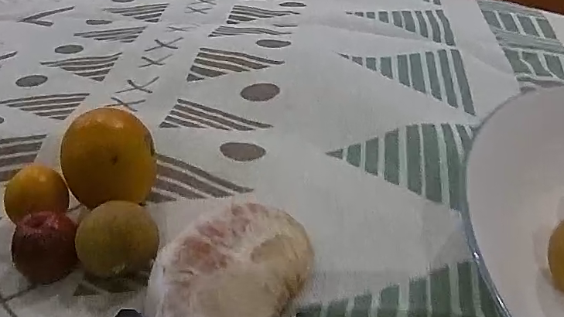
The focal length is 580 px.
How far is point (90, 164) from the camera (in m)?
0.205
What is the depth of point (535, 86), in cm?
28.2
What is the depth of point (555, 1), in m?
0.562
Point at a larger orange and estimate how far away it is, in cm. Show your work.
Pixel: (104, 148)
Edge pixels: (60, 161), (154, 152)
Span in the image = √((154 - 60)² + (161 - 152)²) = 94 px
Real span ≈ 3.5 cm
Distance = focal length × real span / span in the image = 580 × 3.5 / 94 = 21.6 cm
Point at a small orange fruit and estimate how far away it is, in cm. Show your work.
Pixel: (35, 190)
Edge pixels: (3, 198), (66, 184)
Span in the image = √((66 - 3)² + (198 - 184)²) = 65 px
Real span ≈ 2.5 cm
Distance = focal length × real span / span in the image = 580 × 2.5 / 65 = 22.3 cm
